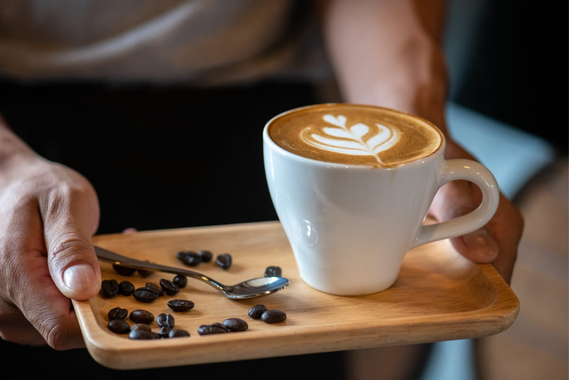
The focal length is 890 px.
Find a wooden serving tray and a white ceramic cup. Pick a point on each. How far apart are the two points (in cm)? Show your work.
Wooden serving tray: at (309, 310), depth ≈ 45.6 cm
White ceramic cup: at (365, 213), depth ≈ 44.0 cm
Difference in the image plane ≈ 5.7 cm
Depth difference = 45.6 - 44.0 = 1.6 cm
Distance = √(difference in the image plane² + depth difference²) = √(5.7² + 1.6²) = 5.9 cm
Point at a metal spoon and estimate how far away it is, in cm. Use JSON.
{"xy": [225, 290], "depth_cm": 46.7}
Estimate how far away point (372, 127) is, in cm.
48.3
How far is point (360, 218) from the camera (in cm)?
44.3
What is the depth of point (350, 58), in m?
0.666
